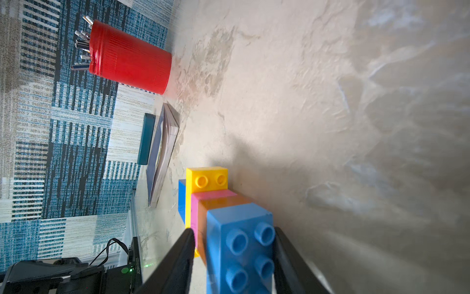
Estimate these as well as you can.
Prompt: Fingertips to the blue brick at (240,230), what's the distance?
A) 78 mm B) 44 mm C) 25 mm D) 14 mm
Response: C)

